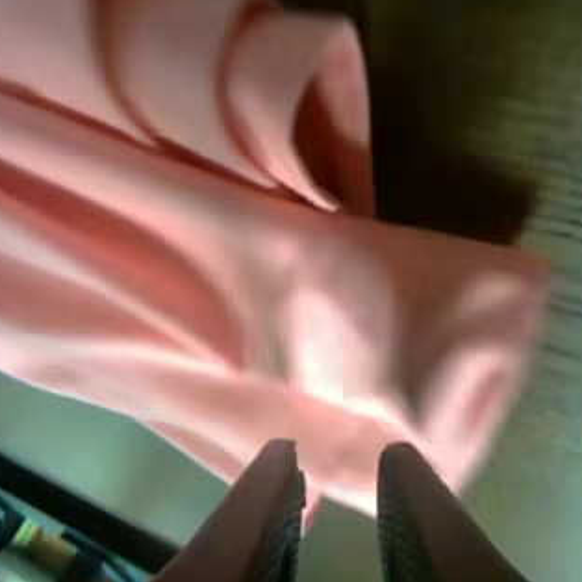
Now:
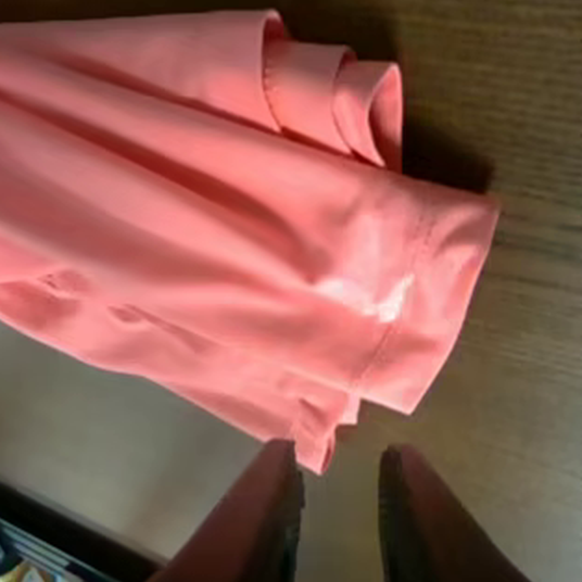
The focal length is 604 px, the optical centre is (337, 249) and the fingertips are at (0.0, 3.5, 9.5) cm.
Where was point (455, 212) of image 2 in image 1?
[462, 291]
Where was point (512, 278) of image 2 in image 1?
[554, 351]
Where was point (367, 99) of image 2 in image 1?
[292, 94]
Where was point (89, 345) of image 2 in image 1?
[17, 366]
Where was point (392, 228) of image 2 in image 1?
[353, 318]
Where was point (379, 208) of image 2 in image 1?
[329, 285]
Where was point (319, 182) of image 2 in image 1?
[231, 233]
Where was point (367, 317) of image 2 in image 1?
[334, 405]
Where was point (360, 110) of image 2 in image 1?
[280, 115]
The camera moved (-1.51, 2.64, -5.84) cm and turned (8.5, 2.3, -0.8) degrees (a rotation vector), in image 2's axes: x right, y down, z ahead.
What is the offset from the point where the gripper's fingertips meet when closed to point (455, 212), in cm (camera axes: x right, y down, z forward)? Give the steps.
Same point in image 1: (462, 291)
Lens distortion: small
Without the rotation = (462, 291) rotated by (-8.5, -2.3, 0.8) degrees = (438, 384)
Parallax in y = 384 - 212 = 172 px
Pixels from centre = 384 - 249 = 135 px
Depth = (focal length * move down - pixels from centre * move ahead) / parallax = (604 * 2.64 - 135 * (-5.84)) / 172 = (1594.56 - (-788.4)) / 172 = 2382.96 / 172 = 13.9 cm
Right of the camera = (x - centre x) * depth / focal length = (455 - 337) * 13.9 / 604 = 2.7 cm
Down from the camera = (y - centre y) * depth / focal length = (212 - 249) * 13.9 / 604 = -0.9 cm
From the fingertips = (right, down, depth) - fingertips = (2.7, -0.9, 13.9) - (0.0, 3.5, 9.5) = (2.7, -4.4, 4.4) cm
Between the fingers? no
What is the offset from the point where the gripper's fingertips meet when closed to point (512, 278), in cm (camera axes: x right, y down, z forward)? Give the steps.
Same point in image 1: (554, 351)
Lens distortion: small
Without the rotation = (554, 351) rotated by (-8.5, -2.3, 0.8) degrees = (532, 447)
Parallax in y = 447 - 278 = 169 px
Pixels from centre = 447 - 249 = 198 px
Depth = (focal length * move down - pixels from centre * move ahead) / parallax = (604 * 2.64 - 198 * (-5.84)) / 169 = (1594.56 - (-1156.32)) / 169 = 2750.88 / 169 = 16.3 cm
Right of the camera = (x - centre x) * depth / focal length = (512 - 337) * 16.3 / 604 = 4.7 cm
Down from the camera = (y - centre y) * depth / focal length = (278 - 249) * 16.3 / 604 = 0.8 cm
From the fingertips = (right, down, depth) - fingertips = (4.7, 0.8, 16.3) - (0.0, 3.5, 9.5) = (4.7, -2.7, 6.8) cm
Between the fingers? no
